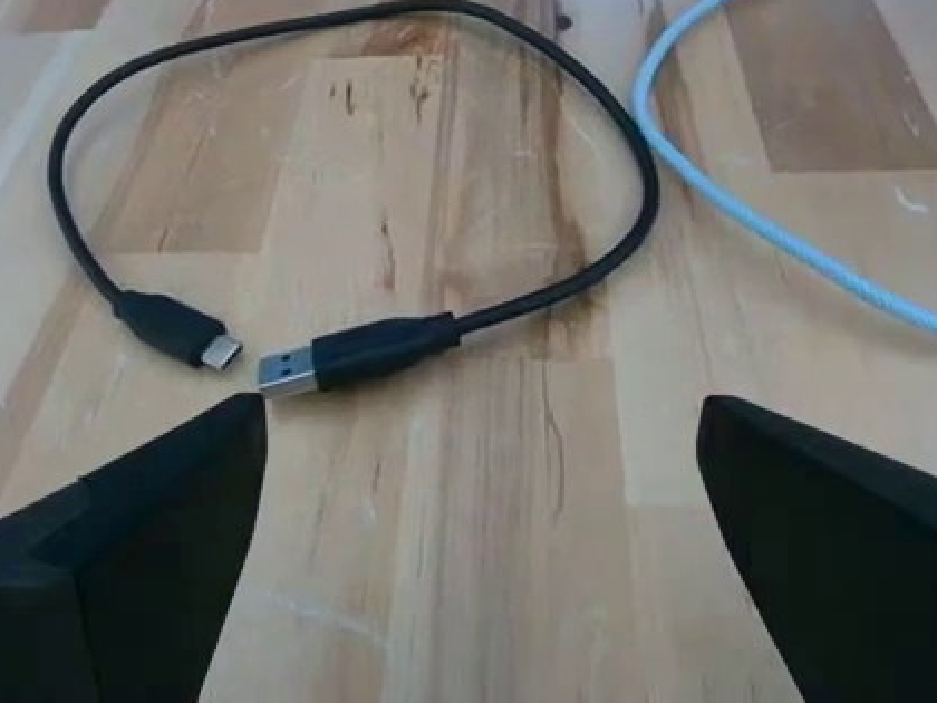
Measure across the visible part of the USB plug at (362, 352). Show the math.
Real span ≈ 4.5 cm
Endpoints: (259, 379), (458, 329)
Apparent span = √((458 - 259)² + (379 - 329)²) = 205 px
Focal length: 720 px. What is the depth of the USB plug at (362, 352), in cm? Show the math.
Depth = focal length · real span / apparent span = 720 · 4.5 / 205 = 15.8 cm
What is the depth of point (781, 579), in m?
0.078
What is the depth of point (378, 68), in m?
0.232
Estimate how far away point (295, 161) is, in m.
0.211
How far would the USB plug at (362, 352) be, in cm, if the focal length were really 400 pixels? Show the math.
Depth = focal length · real span / apparent span = 400 · 4.5 / 205 = 8.8 cm
